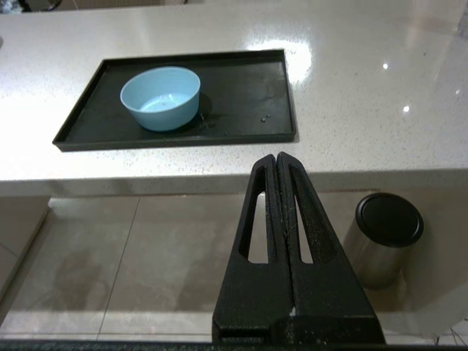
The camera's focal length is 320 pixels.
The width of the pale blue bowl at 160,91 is 12.2 cm.
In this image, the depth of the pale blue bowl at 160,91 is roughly 53.2 cm.
